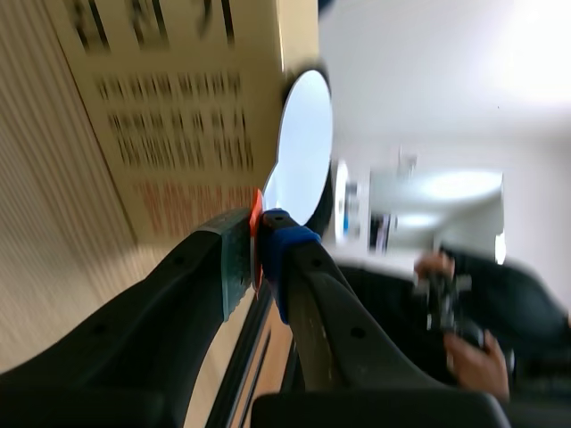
(1) Guess how far pixel (482, 241) is from the lens. I need it in m. Roughly is fine.
Solution: ~2.4 m
(2) Give an estimate of the distance between pixel (53, 192) and pixel (508, 181). I need it in m. Roughly is fine.
Solution: ~2.5 m
(3) What's the distance to pixel (508, 181) from the camera position (m)? Roughly is fine.
Solution: ~2.2 m
(4) how far is it pixel (451, 108) to pixel (482, 241)
I need it in m. Roughly is fine.
Solution: ~1.0 m
